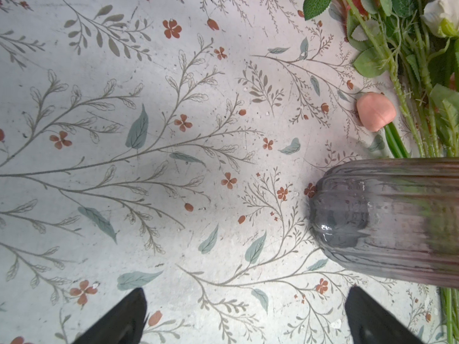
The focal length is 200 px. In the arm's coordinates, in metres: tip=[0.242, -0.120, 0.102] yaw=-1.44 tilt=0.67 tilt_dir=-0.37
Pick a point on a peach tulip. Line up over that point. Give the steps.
Peach tulip: pixel (376, 110)
Where the gripper would land: (206, 257)
Error right in the image ≈ 0.180 m
Error up in the image ≈ 0.140 m
Image right, in the arm's axes = (cos(yaw), sin(yaw)) = (cos(-1.44), sin(-1.44)) = (0.130, -0.991)
Image up, in the arm's axes = (-sin(yaw), cos(yaw)) = (0.991, 0.130)
Move = error right * image right + error up * image up = 0.180 * (0.130, -0.991) + 0.140 * (0.991, 0.130) = (0.162, -0.160) m
New position = tip + move = (0.242, -0.120) + (0.162, -0.160) = (0.404, -0.280) m
Length of the move = sqrt(0.162^2 + (-0.160)^2) = 0.228 m
Lined up before the move (within 0.02 m)? 0.228 >= 0.02, so no
